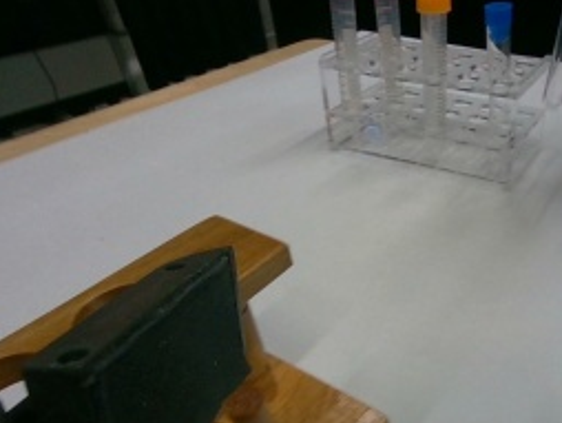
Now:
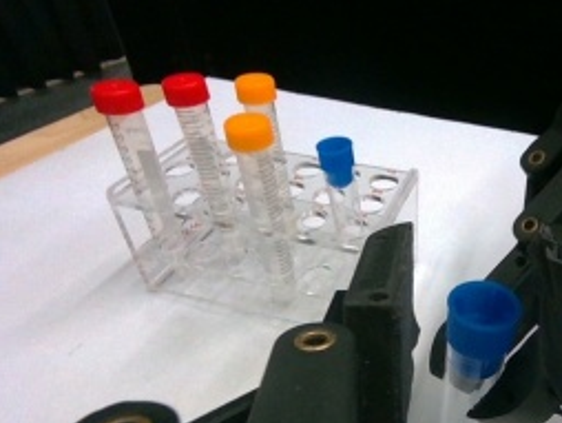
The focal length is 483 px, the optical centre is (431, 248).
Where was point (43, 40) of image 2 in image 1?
[213, 34]
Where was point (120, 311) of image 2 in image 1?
[311, 158]
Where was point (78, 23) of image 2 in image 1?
[241, 19]
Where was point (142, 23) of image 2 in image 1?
[298, 9]
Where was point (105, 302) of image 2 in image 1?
[300, 153]
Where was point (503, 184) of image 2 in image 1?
out of view
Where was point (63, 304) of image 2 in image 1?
[271, 152]
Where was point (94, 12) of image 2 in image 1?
[253, 10]
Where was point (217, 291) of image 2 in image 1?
[383, 150]
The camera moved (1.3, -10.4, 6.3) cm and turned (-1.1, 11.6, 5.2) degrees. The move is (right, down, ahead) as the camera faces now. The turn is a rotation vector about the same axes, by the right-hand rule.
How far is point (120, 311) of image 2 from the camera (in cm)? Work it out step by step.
Same point in image 1: (311, 158)
Lens distortion: small
Without the rotation = (311, 158) rotated by (1.1, -11.6, -5.2) degrees = (190, 158)
Shift in y = 158 - 311 = -153 px
Pixels from centre = 158 - 248 = -90 px
Depth = (focal length · move down - pixels from centre · move ahead) / shift = (483 · (-10.4) - (-90) · 6.3) / (-153) = (-5023.2 - (-567)) / (-153) = -4456.2 / (-153) = 29.1 cm
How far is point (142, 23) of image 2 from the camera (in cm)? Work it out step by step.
Same point in image 1: (298, 9)
Lens distortion: small
Without the rotation = (298, 9) rotated by (1.1, -11.6, -5.2) degrees = (158, -5)
Shift in y = -5 - 23 = -28 px
Pixels from centre = -5 - 248 = -253 px
Depth = (focal length · move down - pixels from centre · move ahead) / shift = (483 · (-10.4) - (-253) · 6.3) / (-28) = (-5023.2 - (-1593.9)) / (-28) = -3429.3 / (-28) = 122.5 cm
